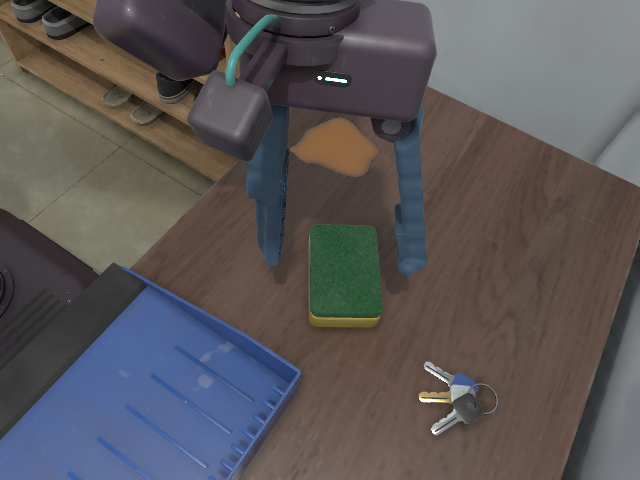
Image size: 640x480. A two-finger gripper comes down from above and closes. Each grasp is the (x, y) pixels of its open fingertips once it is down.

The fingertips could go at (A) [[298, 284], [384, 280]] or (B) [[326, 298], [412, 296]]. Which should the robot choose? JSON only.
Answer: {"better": "A", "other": "finger_hits_object"}

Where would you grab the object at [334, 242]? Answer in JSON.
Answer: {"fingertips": [[297, 277], [386, 280]]}

